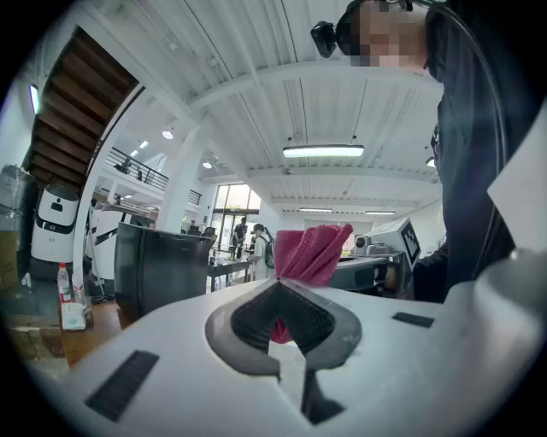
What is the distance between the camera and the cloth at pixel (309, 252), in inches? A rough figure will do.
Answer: About 5 in.
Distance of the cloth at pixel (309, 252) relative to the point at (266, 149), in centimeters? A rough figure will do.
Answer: Estimated: 251 cm.
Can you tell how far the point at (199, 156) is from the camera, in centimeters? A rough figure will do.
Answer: The point at (199, 156) sits about 152 cm away.
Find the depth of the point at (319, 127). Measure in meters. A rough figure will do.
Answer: It's 1.63 m away.
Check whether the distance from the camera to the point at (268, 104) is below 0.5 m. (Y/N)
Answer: N
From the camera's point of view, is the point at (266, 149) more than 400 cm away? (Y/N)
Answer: N
